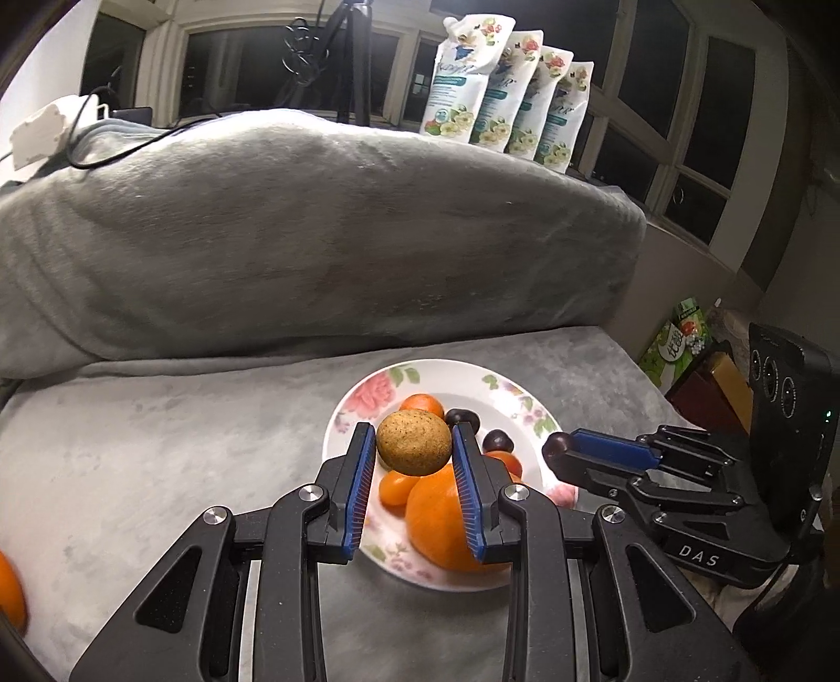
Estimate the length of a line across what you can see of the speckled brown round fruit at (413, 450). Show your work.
Physical size ≈ 2.5 cm
Endpoints: (413, 409), (413, 476)
Size in pixels = 476 - 409 = 67 px
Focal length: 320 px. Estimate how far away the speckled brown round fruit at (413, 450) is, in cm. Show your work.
Distance = focal length × physical size / size in pixels = 320 × 2.5 / 67 = 11.9 cm
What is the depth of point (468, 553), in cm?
12.9
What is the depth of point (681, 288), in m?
0.528
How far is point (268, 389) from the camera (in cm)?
24.5
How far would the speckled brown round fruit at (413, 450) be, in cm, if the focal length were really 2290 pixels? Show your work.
Distance = focal length × physical size / size in pixels = 2290 × 2.5 / 67 = 85.4 cm
